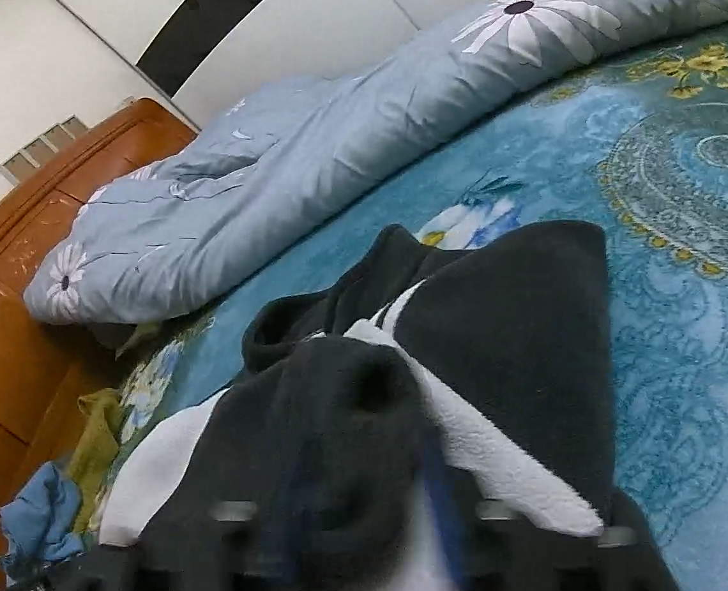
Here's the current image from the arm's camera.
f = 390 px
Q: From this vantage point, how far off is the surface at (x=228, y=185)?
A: 748 mm
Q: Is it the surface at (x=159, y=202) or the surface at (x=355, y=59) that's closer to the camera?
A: the surface at (x=159, y=202)
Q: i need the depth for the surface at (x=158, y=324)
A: 724 mm
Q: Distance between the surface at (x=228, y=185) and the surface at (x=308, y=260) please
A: 429 mm
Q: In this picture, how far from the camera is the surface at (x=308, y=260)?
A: 429 mm
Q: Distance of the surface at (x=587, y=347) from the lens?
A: 113 mm
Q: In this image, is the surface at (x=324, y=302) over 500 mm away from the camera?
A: no
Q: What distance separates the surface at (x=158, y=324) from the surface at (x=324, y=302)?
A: 584 mm
